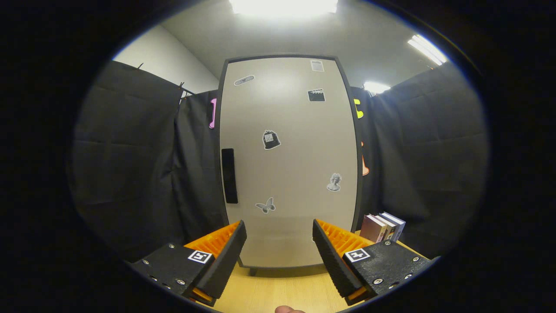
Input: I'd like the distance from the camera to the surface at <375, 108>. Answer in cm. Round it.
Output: 95 cm
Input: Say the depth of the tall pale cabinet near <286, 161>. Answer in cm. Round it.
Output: 36 cm
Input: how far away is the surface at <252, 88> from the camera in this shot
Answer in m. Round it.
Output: 0.35 m
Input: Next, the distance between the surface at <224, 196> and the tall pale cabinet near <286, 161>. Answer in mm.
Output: 201 mm
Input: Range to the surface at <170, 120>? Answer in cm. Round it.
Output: 84 cm
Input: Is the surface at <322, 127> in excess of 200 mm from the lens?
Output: yes
